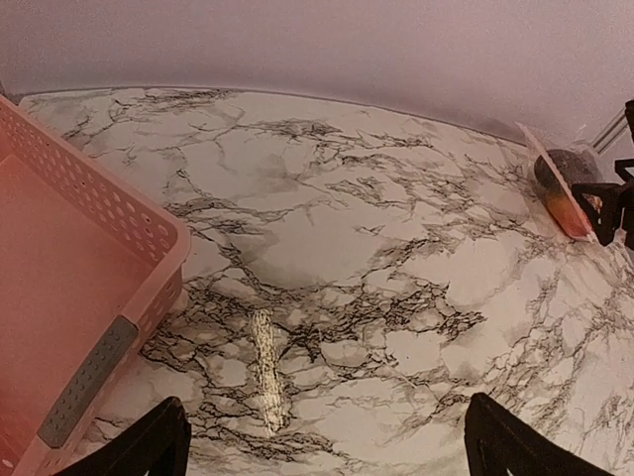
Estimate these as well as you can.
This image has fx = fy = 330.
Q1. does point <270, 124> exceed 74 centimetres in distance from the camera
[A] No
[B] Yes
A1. A

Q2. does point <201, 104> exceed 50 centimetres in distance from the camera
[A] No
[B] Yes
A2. A

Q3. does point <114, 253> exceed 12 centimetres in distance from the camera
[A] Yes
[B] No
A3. A

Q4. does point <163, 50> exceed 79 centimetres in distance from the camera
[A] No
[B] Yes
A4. A

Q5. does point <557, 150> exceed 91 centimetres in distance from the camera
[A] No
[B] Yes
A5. A

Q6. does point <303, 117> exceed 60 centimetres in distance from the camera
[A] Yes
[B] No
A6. B

